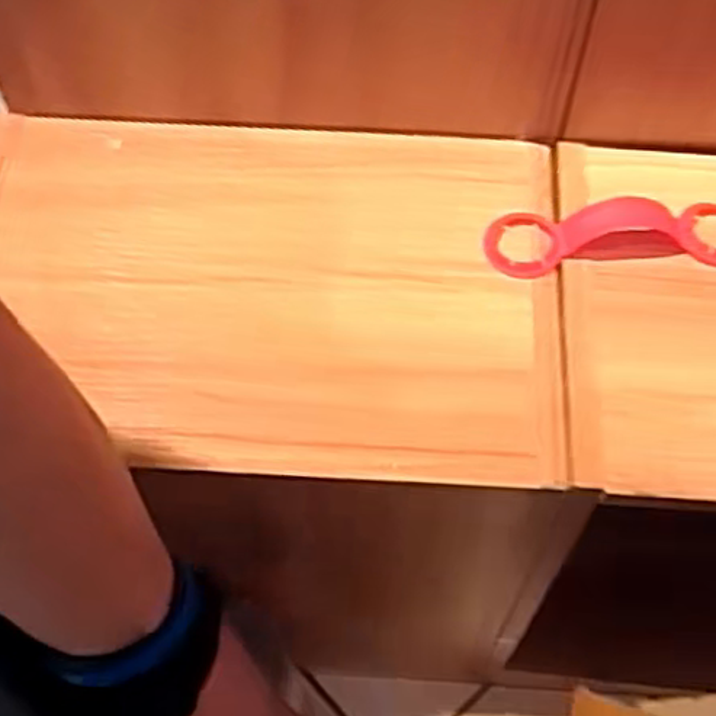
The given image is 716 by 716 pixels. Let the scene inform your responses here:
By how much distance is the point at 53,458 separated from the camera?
293mm

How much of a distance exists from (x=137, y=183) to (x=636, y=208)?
256 millimetres

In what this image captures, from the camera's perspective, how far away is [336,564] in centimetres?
71.1

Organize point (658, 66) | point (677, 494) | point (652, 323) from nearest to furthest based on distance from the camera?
point (677, 494), point (652, 323), point (658, 66)

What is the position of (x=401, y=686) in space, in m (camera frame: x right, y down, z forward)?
(0.034, 0.255, 0.743)

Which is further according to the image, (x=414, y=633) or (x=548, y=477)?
(x=414, y=633)

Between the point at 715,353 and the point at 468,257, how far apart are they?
126 millimetres

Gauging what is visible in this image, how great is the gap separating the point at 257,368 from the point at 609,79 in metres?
0.244

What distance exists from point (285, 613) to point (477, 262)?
14.66 inches

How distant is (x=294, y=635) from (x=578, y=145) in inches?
16.89

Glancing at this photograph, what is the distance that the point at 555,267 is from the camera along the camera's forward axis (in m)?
0.460

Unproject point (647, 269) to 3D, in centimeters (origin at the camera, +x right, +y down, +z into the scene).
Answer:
(14.3, -4.4, 46.4)

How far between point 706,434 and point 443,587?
338mm

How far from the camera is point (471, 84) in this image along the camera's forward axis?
0.502 meters

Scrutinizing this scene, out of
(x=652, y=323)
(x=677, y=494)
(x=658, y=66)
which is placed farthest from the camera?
(x=658, y=66)

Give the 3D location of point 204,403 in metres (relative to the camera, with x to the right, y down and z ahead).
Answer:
(-0.069, 0.020, 0.428)

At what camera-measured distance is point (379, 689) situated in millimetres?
743

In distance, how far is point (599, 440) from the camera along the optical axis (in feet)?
1.366

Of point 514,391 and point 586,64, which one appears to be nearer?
point 514,391

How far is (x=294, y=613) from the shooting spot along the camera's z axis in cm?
72.5

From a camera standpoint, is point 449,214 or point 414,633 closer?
point 449,214

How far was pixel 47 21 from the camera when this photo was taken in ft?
1.546

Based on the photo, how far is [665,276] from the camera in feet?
1.517
